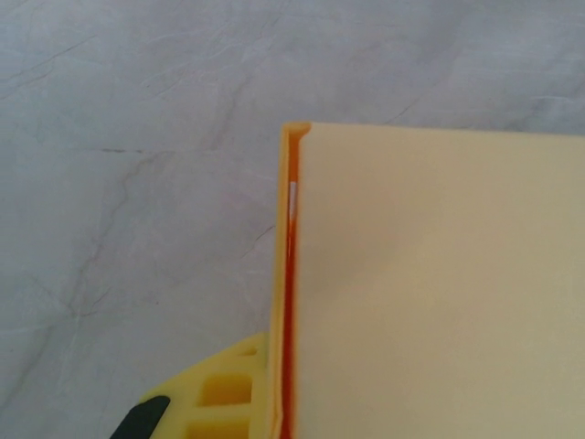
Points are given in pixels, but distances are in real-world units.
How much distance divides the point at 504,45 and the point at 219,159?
14.9 cm

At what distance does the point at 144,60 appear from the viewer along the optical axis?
166 mm

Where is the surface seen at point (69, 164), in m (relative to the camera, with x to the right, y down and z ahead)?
(-0.093, -0.024, 0.152)

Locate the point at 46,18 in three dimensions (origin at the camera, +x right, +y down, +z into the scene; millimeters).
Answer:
(-116, -97, 171)

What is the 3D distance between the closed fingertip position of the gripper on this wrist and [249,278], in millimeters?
53

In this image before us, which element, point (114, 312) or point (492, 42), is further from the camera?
point (492, 42)

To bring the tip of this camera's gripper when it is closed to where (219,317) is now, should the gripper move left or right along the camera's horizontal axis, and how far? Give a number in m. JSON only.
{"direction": "left", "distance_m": 0.027}

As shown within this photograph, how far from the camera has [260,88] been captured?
0.164 meters

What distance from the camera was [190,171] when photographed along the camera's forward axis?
0.500 ft

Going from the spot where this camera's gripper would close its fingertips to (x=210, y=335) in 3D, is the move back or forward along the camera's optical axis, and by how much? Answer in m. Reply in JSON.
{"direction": "forward", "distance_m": 0.043}

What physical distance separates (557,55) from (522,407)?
198 mm

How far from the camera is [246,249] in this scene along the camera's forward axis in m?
0.144

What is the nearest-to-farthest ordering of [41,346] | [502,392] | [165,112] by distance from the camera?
1. [502,392]
2. [41,346]
3. [165,112]

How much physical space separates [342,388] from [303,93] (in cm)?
14.6

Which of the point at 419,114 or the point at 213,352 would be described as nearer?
the point at 213,352

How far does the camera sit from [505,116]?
0.163 m

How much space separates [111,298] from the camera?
0.453 ft

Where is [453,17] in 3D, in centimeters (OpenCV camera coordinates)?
(8.3, -10.1, 17.7)

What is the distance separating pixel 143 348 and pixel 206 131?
9.2 centimetres

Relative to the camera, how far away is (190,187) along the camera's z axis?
0.150 m

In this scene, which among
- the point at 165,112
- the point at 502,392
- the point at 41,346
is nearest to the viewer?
the point at 502,392

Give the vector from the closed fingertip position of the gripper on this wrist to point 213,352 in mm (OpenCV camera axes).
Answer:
(-28, 14, 41)

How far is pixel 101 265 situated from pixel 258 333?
0.221 feet

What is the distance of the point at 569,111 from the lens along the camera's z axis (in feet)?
0.540

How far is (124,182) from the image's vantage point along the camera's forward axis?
0.493 ft

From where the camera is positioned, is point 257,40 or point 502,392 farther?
point 257,40

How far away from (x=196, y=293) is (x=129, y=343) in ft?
0.100
